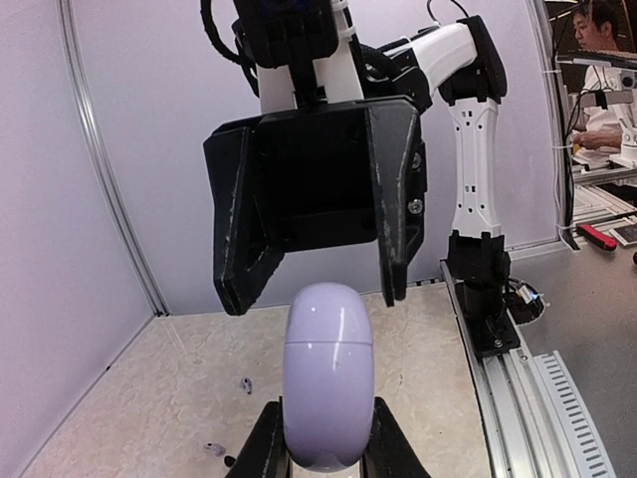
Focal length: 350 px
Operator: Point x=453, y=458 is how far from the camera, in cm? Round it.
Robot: ~31 cm
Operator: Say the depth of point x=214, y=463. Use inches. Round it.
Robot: ~15 in
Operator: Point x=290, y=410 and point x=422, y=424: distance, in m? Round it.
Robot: ~0.38 m
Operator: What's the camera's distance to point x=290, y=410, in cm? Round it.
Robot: ~7 cm
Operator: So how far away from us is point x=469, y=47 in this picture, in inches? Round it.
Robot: ~14 in
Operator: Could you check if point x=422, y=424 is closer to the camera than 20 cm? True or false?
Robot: false
